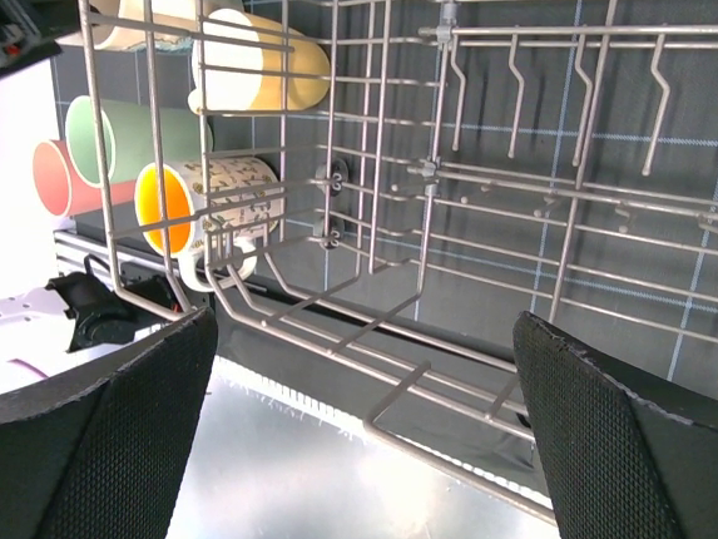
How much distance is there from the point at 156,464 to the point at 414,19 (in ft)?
1.266

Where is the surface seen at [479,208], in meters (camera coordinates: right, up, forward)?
(0.099, 0.050, 0.398)

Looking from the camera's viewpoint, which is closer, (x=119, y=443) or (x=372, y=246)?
(x=119, y=443)

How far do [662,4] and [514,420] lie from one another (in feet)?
1.094

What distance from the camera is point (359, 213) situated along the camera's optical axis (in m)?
0.465

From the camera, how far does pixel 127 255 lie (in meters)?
0.731

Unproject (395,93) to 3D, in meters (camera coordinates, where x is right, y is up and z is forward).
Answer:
(0.031, 0.152, 0.418)

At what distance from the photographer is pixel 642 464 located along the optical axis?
0.251 ft

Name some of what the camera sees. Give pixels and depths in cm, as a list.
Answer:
- rack (471, 182): 39.9 cm

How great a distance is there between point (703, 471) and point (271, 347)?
0.547 meters

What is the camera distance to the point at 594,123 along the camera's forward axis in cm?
33.7

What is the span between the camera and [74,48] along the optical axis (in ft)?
2.251

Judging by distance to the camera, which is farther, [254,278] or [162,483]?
[254,278]

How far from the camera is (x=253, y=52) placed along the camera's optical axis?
368mm

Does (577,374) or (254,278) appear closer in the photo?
(577,374)

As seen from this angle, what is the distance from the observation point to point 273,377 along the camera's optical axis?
0.596 m

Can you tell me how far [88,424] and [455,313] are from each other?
1.243ft

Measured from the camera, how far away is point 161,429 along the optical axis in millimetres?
111
